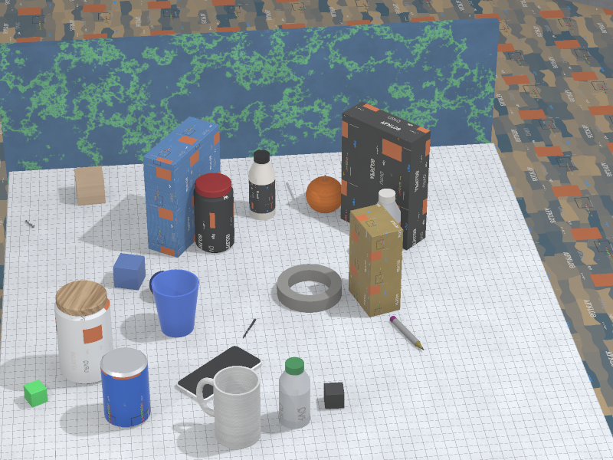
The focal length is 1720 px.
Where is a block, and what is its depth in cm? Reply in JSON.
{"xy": [35, 393], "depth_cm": 276.7}
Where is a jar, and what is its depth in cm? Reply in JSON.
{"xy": [83, 330], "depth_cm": 276.0}
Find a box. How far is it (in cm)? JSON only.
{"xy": [385, 165], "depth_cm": 309.4}
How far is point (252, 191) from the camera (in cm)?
320.8
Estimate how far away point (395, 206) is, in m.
3.068
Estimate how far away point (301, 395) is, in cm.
270.1
